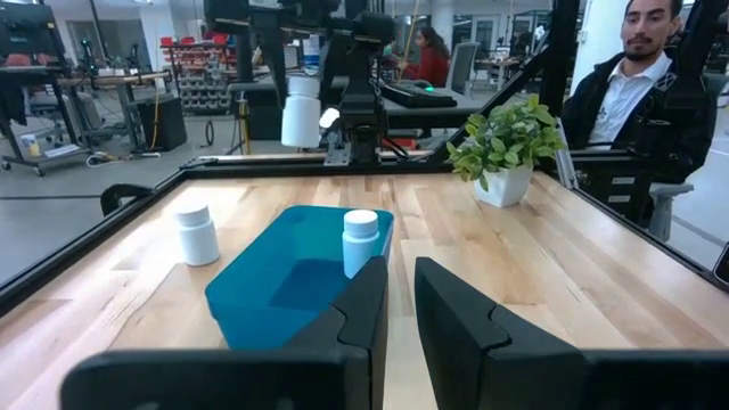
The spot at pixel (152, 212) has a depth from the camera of 61.3cm.
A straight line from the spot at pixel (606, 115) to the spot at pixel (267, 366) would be 134.7cm long.
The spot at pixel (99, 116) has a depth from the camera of 358.3cm.
